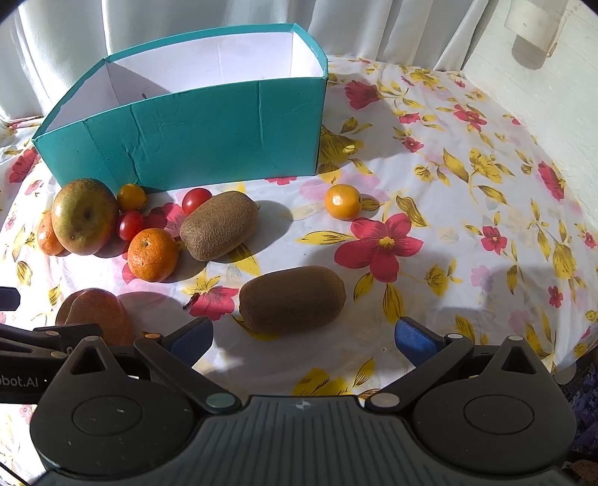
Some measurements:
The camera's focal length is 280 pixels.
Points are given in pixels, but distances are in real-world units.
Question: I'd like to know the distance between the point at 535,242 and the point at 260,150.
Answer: 13.6 inches.

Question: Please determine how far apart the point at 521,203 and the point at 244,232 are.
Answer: 14.2 inches.

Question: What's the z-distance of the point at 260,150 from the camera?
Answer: 9.5 inches.

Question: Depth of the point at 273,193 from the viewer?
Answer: 10.5 inches.

